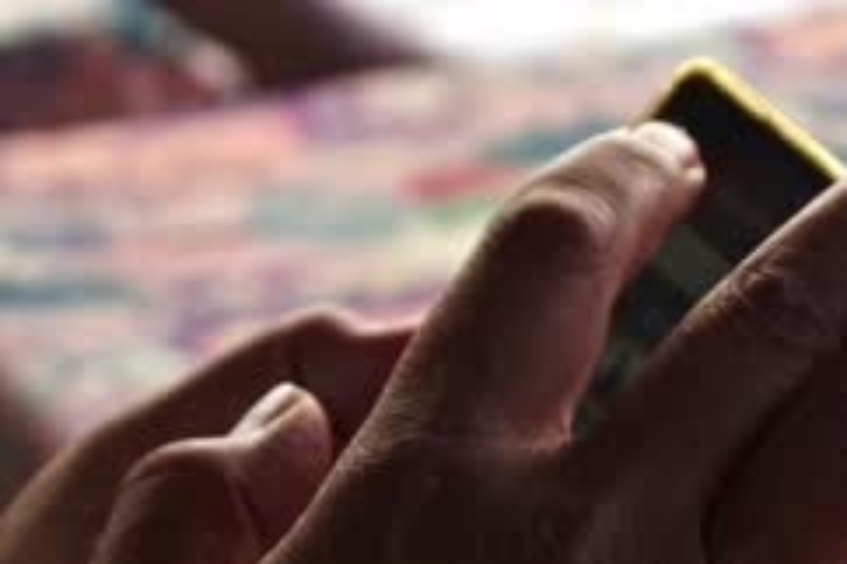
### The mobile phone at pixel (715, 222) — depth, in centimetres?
From the lens, the mobile phone at pixel (715, 222) is about 78.2cm away.

